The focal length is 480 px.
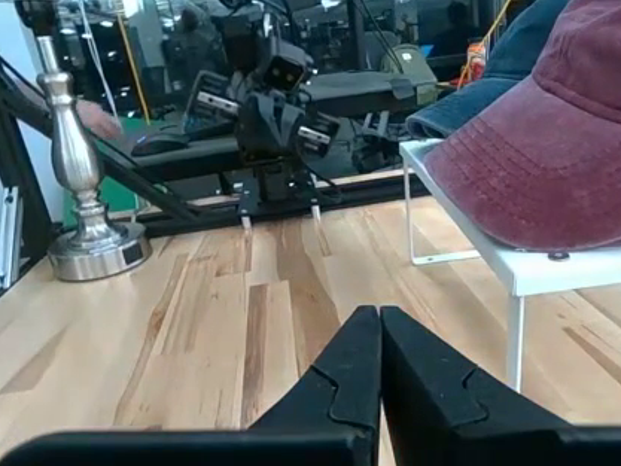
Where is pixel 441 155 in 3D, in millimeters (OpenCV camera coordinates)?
(78, -46, 285)

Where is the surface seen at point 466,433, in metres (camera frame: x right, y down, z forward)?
(0.018, 0.023, 0.054)

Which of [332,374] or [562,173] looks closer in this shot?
[332,374]

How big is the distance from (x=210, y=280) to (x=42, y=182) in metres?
0.344

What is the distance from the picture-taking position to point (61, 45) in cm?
61.0

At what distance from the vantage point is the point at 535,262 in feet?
0.724

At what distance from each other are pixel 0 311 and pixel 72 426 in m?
0.289

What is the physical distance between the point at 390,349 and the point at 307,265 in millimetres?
512

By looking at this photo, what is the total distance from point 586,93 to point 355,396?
22.6cm

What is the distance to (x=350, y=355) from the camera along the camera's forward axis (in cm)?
7.8

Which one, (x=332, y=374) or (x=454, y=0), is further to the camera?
(x=454, y=0)

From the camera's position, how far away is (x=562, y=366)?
0.349 m

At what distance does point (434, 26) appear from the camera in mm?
3540

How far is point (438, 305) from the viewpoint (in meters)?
0.458

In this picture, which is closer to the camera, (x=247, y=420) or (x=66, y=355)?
(x=247, y=420)

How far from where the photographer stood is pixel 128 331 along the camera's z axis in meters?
0.507

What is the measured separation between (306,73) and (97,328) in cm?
37.9

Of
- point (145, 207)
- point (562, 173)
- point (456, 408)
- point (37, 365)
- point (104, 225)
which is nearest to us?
point (456, 408)

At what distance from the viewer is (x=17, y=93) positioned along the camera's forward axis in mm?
686

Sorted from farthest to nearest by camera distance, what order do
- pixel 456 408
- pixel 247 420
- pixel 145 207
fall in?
pixel 145 207 → pixel 247 420 → pixel 456 408

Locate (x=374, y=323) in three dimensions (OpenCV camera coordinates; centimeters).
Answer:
(1.2, 1.7, 9.2)

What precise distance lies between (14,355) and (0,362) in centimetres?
1.4

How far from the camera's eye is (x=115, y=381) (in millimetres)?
425
